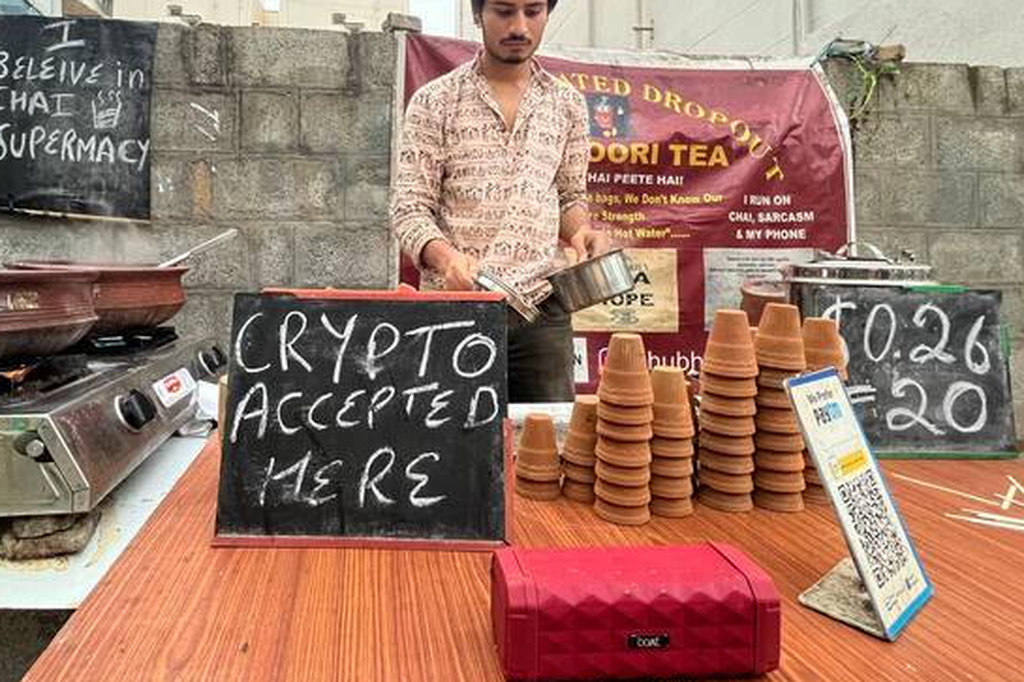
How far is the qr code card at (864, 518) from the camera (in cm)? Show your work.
Edge pixels: (787, 381), (898, 636)
Actual size ≈ 35.3 cm
Size in pixels = √((898 - 787)² + (636 - 381)²) = 278 px
Focal length ≈ 660 px
Distance = focal length · actual size / size in pixels = 660 · 35.3 / 278 = 83.8 cm
